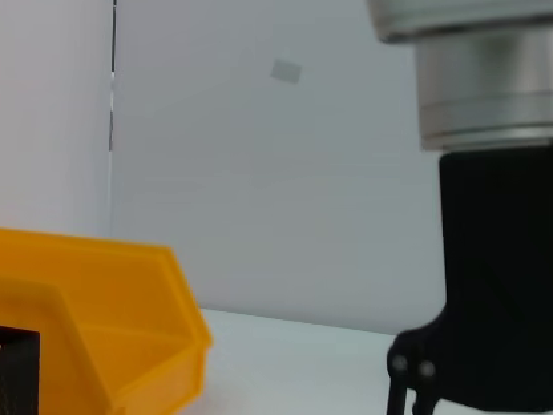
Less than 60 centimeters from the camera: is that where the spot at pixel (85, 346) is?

yes

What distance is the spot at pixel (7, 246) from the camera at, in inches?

approx. 22.2 inches

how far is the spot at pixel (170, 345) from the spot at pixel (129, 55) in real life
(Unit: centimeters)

approx. 44.2 centimeters

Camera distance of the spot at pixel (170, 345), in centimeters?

approx. 53.0 centimeters

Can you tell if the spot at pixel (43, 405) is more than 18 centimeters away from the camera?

yes

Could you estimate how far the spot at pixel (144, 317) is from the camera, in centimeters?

approx. 53.9 centimeters

